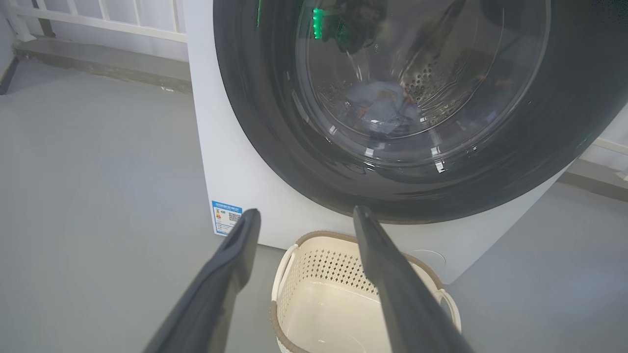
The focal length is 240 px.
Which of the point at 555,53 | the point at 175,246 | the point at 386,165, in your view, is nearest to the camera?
the point at 555,53

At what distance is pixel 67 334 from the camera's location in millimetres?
354

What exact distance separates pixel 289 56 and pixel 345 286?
1.487 ft

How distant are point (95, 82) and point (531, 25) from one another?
1.414 m

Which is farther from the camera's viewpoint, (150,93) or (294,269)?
(150,93)

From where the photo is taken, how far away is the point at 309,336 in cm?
43.1

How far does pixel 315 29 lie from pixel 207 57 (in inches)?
5.86

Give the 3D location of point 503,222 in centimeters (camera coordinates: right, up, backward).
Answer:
(32.9, -9.0, -40.6)

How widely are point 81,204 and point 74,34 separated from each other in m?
1.059

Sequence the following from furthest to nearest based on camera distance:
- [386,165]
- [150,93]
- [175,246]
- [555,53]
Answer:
[150,93] → [175,246] → [386,165] → [555,53]

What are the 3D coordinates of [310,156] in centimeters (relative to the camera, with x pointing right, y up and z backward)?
(-0.5, 2.2, -35.0)

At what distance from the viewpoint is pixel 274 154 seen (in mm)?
350

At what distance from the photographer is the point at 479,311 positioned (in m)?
0.495

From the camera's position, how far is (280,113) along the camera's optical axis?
1.068 feet

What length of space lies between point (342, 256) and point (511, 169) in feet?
1.035

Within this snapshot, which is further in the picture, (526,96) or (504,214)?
(504,214)

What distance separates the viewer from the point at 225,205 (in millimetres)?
477

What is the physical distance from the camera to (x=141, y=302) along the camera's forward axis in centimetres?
41.7

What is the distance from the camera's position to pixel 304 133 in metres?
0.342

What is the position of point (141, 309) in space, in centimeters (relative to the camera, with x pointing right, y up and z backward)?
(-30.8, -24.6, -40.8)

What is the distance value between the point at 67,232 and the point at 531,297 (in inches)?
41.90

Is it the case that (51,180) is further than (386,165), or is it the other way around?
(51,180)

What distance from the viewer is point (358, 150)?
35.7 cm
